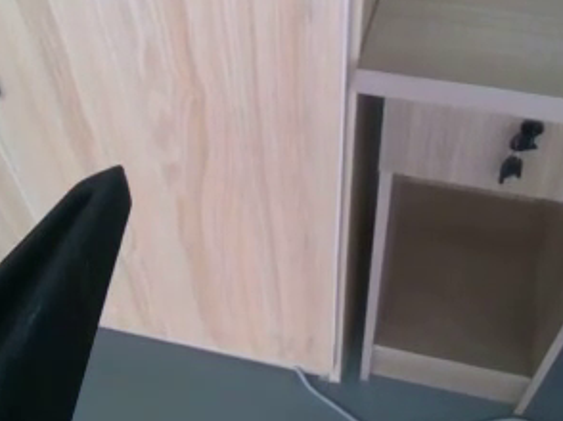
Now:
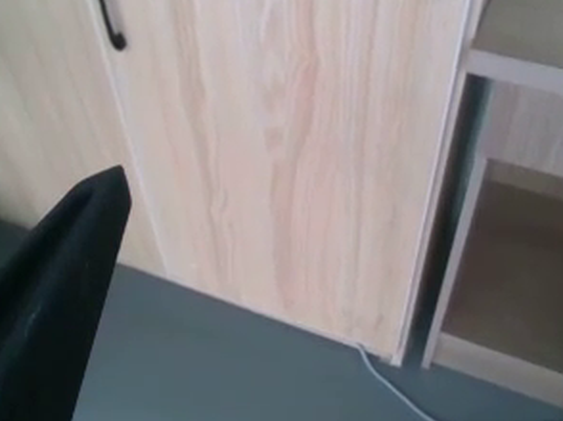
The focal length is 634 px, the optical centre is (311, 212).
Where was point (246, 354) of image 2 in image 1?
[180, 392]
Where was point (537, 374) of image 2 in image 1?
[473, 374]
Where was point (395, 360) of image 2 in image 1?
[333, 377]
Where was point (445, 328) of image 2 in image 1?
[378, 340]
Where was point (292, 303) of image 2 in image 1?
[220, 334]
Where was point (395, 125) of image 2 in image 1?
[293, 150]
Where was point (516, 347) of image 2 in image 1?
[450, 350]
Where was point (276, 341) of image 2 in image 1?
[211, 374]
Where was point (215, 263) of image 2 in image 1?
[135, 303]
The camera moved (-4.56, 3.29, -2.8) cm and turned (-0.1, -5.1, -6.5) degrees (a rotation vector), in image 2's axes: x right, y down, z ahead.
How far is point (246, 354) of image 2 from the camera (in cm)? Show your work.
Match in image 1: (180, 392)
Lens distortion: small
Without the rotation = (180, 392) rotated by (0.1, 5.1, 6.5) degrees = (219, 375)
Parallax in x = 219 − 246 = -27 px
Pixels from centre = 219 − 311 = -92 px
Depth = (focal length × move right − pixels from centre × move ahead) ÷ parallax = (634 × (-4.56) − (-92) × (-2.8)) ÷ (-27) = (-2891.04 − 257.6) ÷ (-27) = -3148.64 ÷ (-27) = 116.6 cm
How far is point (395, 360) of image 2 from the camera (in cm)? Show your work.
Match in image 1: (333, 377)
Lens distortion: small
Without the rotation = (333, 377) rotated by (0.1, 5.1, 6.5) degrees = (371, 381)
Parallax in x = 371 − 395 = -24 px
Pixels from centre = 371 − 311 = 60 px
Depth = (focal length × move right − pixels from centre × move ahead) ÷ parallax = (634 × (-4.56) − 60 × (-2.8)) ÷ (-24) = (-2891.04 − (-168)) ÷ (-24) = -2723.04 ÷ (-24) = 113.5 cm
